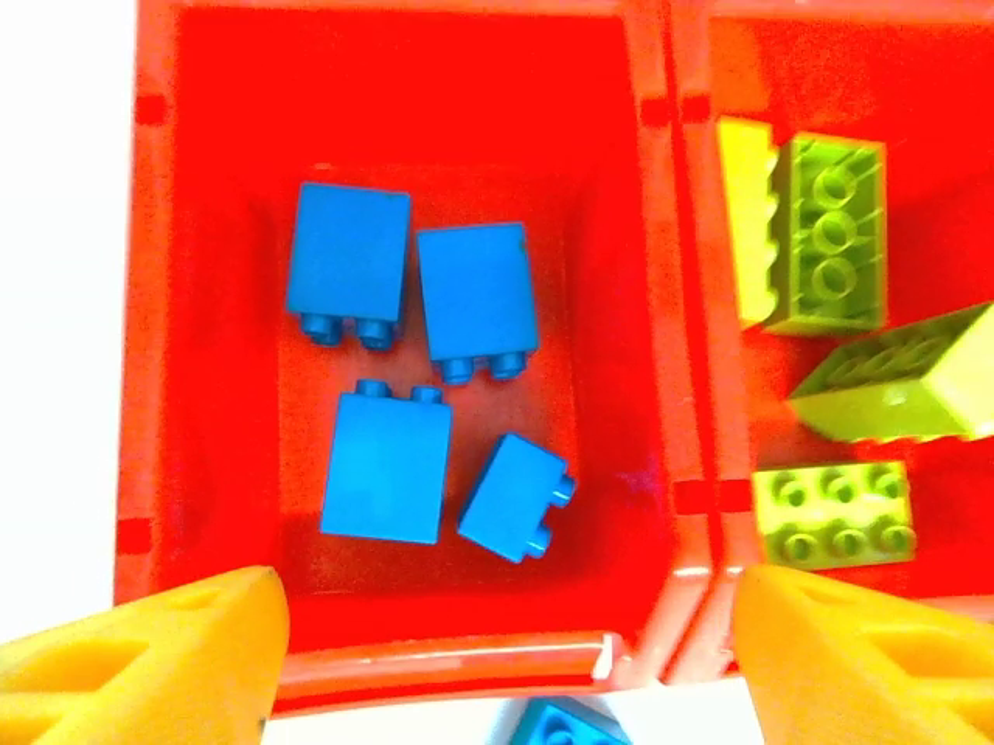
Looking from the camera, where would a wedge on the blue brick @ (x=384, y=489) stop it from drifting sideways into the lime-green lego @ (x=823, y=516), left or right?
Options: left | right
right
Seen from the camera, does reaching the blue brick @ (x=384, y=489) from its right put the hand between the lime-green lego @ (x=823, y=516) and the blue brick @ (x=384, y=489)?
Options: yes | no
yes
